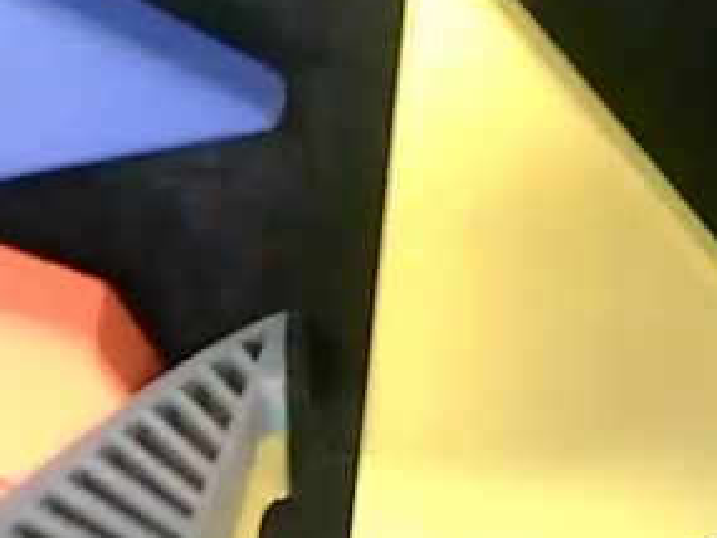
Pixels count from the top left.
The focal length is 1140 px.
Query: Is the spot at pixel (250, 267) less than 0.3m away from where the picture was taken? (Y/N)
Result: Y
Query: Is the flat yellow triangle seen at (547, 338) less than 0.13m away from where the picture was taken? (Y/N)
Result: Y
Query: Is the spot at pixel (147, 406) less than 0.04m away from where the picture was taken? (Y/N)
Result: N
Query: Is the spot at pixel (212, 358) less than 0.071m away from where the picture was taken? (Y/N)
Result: N
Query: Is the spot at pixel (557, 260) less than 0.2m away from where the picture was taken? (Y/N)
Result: Y
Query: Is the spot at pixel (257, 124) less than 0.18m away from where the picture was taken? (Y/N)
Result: Y
